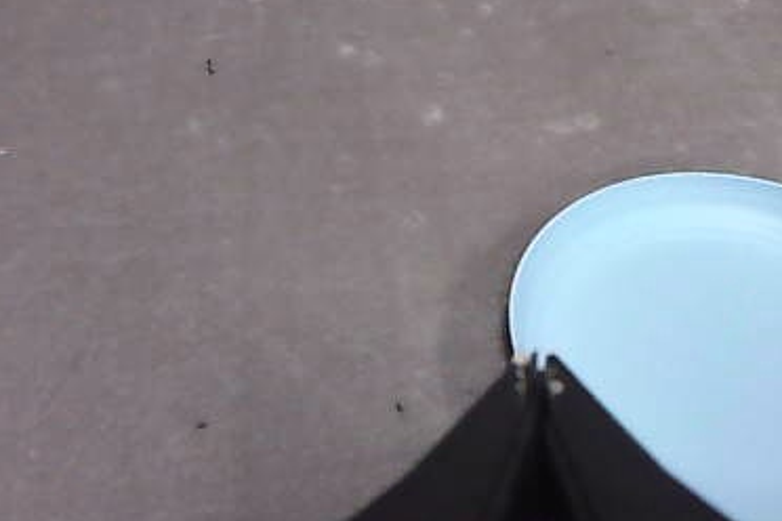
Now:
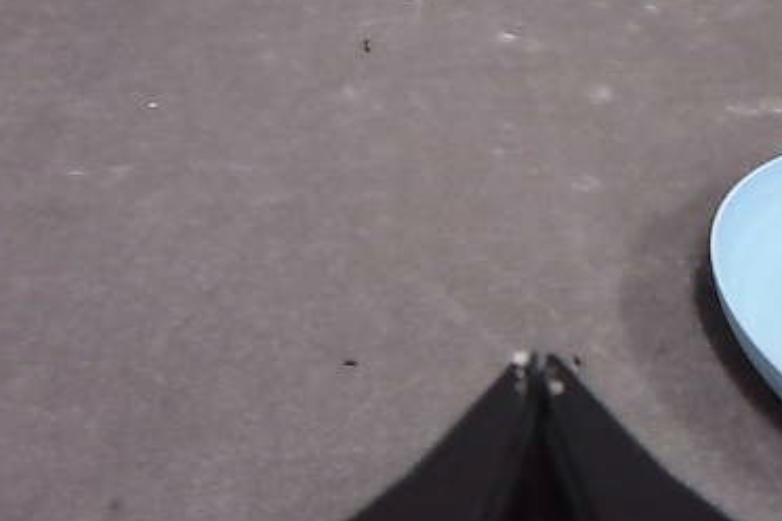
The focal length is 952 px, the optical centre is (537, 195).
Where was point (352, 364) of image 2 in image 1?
[203, 426]
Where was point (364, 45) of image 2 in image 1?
[208, 66]
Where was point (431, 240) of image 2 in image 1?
[274, 291]
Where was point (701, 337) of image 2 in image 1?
hidden
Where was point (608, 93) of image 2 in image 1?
[439, 114]
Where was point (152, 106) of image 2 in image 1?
[2, 152]
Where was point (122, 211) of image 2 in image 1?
out of view
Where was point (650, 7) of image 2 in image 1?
[484, 7]
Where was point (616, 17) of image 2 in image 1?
[452, 21]
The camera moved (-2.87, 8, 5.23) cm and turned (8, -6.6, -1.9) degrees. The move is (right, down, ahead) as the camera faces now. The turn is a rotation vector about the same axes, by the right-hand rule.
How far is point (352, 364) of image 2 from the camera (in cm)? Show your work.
Match in image 1: (203, 426)
Lens distortion: small
With the camera's turn undone = (203, 426) rotated by (-8, 6.6, 1.9) degrees = (301, 552)
Parallax in y = 552 - 364 = 188 px
Pixels from centre = 552 - 195 = 357 px
Depth = (focal length × move down - pixels from centre × move ahead) / parallax = (952 × 8 - 357 × 5.23) / 188 = (7616 - 1867.11) / 188 = 5748.89 / 188 = 30.6 cm
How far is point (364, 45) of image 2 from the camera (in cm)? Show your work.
Match in image 1: (208, 66)
Lens distortion: small
With the camera's turn undone = (208, 66) rotated by (-8, 6.6, 1.9) degrees = (331, 193)
Parallax in y = 193 - 45 = 148 px
Pixels from centre = 193 - 195 = -2 px
Depth = (focal length × move down - pixels from centre × move ahead) / parallax = (952 × 8 - (-2) × 5.23) / 148 = (7616 - (-10.46)) / 148 = 7626.46 / 148 = 51.5 cm
